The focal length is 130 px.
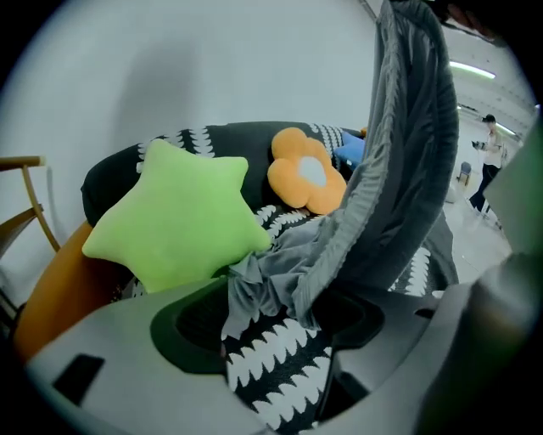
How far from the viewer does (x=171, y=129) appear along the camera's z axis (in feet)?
0.86

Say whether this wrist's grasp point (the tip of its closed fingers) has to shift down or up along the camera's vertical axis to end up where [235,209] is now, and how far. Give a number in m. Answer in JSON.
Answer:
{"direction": "up", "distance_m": 0.063}

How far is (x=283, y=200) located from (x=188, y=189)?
240mm

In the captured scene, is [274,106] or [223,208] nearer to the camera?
[223,208]

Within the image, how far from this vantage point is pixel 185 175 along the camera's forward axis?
186 millimetres

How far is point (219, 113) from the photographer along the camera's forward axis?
0.32 meters

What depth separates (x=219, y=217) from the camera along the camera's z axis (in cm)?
19.5

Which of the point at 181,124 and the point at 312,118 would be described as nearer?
the point at 181,124

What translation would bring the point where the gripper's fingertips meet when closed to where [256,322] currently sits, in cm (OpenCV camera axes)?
(-2.5, 9.4, 3.6)

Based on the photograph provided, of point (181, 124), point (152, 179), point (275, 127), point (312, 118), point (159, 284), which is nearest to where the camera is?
point (159, 284)

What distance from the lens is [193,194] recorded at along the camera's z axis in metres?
0.18

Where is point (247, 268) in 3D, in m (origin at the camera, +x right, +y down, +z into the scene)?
(-0.032, 0.078, 0.179)

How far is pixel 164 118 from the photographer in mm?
238

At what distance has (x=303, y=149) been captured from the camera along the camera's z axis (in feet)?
1.25

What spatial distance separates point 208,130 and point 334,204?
414mm

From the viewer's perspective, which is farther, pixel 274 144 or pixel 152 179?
pixel 274 144

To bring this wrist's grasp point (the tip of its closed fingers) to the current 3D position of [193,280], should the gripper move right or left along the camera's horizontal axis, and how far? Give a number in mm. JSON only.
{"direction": "left", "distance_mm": 116}

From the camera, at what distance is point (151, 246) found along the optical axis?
5.09 inches

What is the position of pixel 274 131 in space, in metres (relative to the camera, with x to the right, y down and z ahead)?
(0.018, -0.282, 0.386)

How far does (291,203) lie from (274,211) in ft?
0.17

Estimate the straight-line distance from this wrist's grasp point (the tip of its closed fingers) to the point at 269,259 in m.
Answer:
0.08

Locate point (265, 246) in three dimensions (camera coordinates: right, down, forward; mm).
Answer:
(-6, 61, 244)

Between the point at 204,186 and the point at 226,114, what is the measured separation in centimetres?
30.3

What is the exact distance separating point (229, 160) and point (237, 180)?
0.06 m

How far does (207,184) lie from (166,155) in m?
0.11

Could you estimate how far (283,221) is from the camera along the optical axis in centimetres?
33.2

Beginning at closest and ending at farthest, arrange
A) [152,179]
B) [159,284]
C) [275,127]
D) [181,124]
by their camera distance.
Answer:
[159,284], [152,179], [181,124], [275,127]
